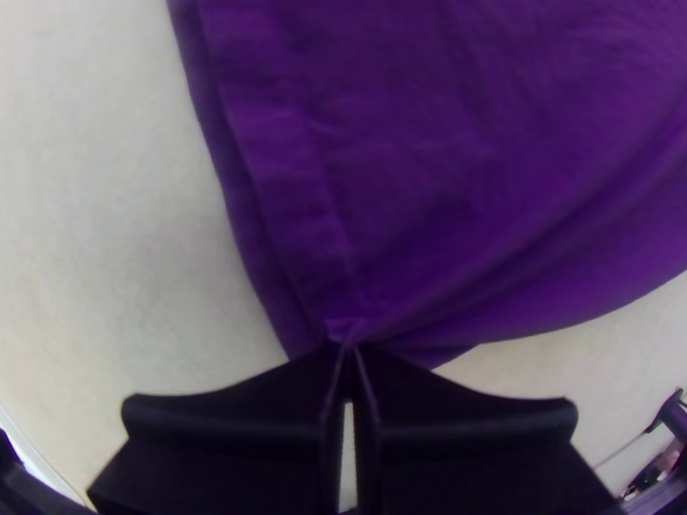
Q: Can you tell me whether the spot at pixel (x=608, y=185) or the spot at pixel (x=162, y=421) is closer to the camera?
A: spot at pixel (x=162, y=421)
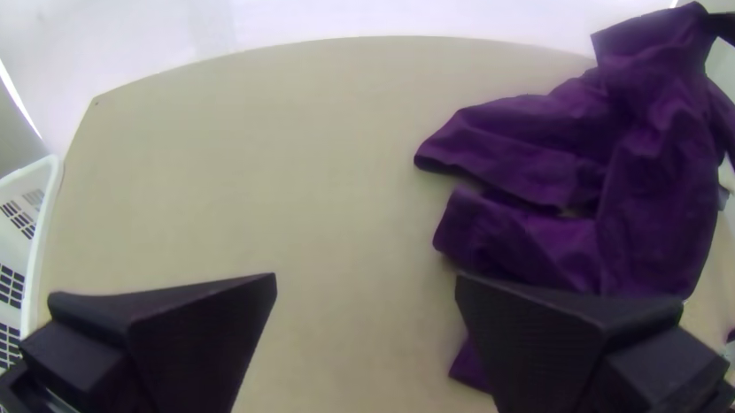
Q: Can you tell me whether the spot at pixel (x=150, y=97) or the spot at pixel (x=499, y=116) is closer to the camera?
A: spot at pixel (x=499, y=116)
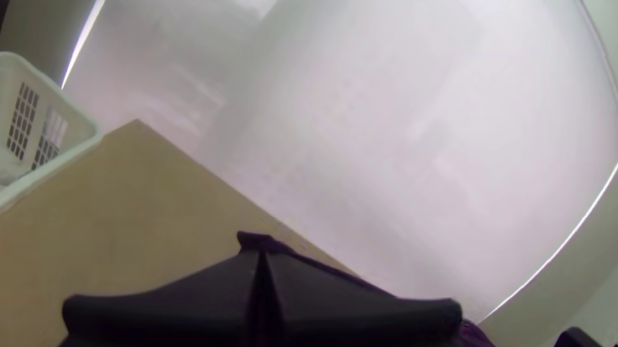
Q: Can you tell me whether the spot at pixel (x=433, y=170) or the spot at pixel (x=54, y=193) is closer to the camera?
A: spot at pixel (x=54, y=193)
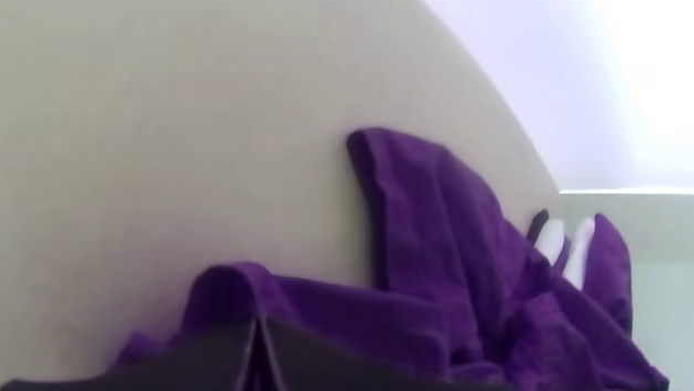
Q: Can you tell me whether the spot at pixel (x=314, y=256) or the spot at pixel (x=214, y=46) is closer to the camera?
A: spot at pixel (x=214, y=46)
